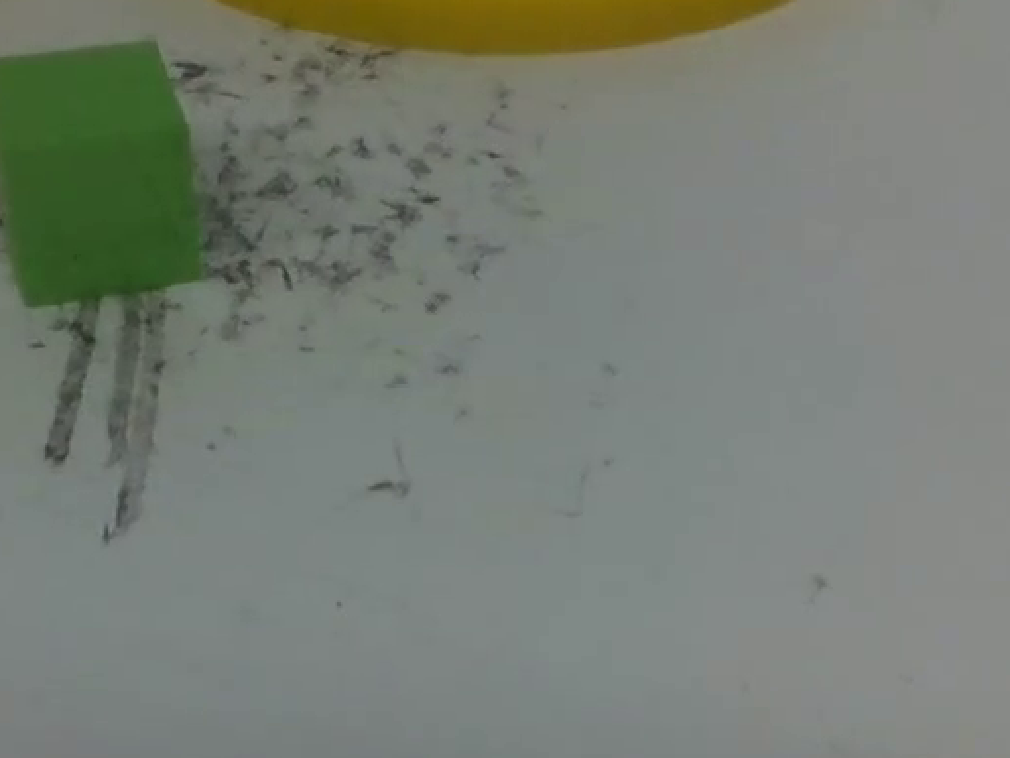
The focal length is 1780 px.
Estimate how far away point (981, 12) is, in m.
0.44
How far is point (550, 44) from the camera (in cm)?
42.1
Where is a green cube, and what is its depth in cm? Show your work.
Location: (87, 126)
Edge pixels: (75, 49), (110, 295)
Apparent size = sqrt((110 - 75)**2 + (295 - 49)**2) = 248 px
Physical size ~ 4.8 cm
Distance = focal length * physical size / apparent size = 1780 * 4.8 / 248 = 34.5 cm
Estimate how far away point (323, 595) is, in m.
0.29
